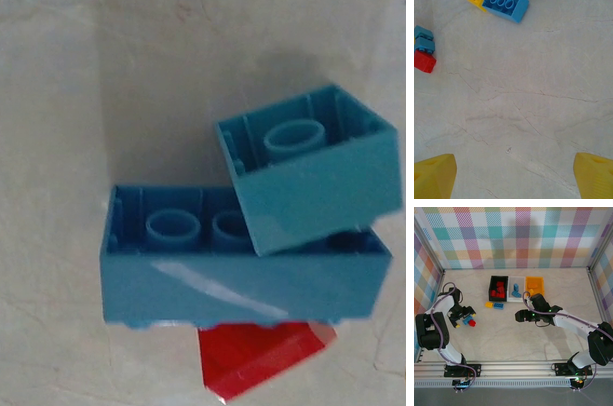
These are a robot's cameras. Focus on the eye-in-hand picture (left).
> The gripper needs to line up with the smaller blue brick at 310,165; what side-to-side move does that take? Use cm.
right 2.1
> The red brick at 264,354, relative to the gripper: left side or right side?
right
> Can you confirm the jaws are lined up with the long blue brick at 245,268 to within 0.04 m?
yes
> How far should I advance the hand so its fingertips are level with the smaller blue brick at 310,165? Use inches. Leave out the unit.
0.2
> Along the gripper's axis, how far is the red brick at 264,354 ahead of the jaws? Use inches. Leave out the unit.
0.4
